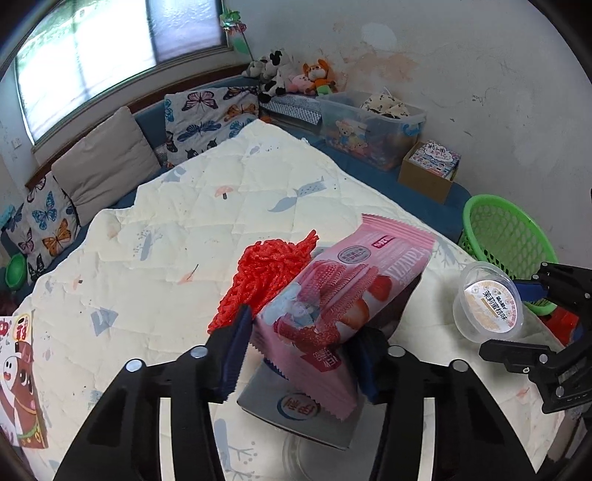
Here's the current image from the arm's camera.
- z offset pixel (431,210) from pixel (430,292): 0.51m
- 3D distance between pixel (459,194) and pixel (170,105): 1.55m
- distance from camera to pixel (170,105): 0.97m
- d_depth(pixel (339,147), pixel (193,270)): 0.73m
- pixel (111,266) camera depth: 0.24m
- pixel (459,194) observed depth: 0.76m
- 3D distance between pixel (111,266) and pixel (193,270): 0.14m
